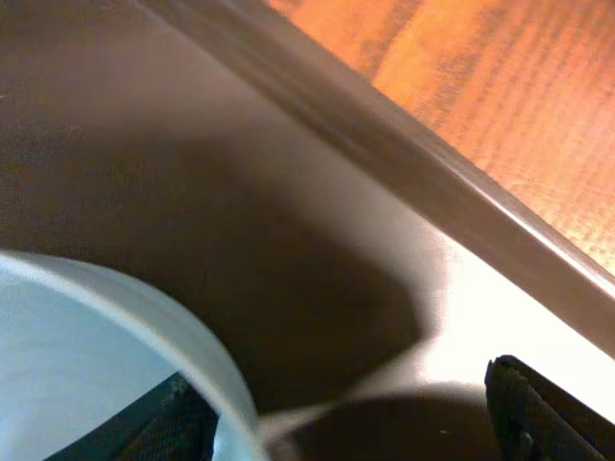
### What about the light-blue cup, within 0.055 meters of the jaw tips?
no

